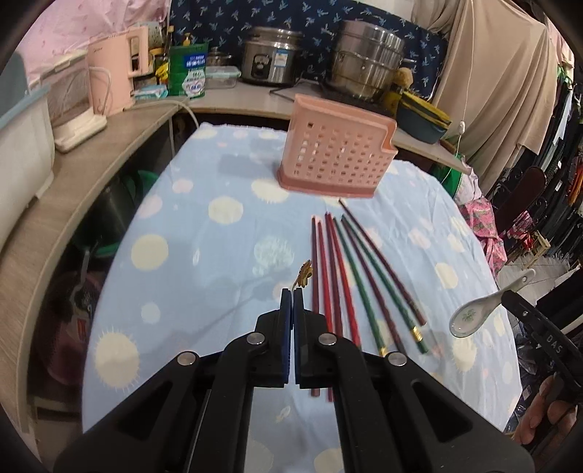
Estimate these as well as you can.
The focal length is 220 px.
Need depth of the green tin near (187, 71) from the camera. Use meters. 0.471 meters
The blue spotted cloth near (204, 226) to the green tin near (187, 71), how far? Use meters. 0.542 meters
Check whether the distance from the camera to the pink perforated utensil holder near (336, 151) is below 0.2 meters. no
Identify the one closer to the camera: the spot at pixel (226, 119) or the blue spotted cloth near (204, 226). the blue spotted cloth near (204, 226)
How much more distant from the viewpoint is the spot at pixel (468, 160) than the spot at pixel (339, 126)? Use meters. 0.776 meters
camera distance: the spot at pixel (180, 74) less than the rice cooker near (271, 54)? yes
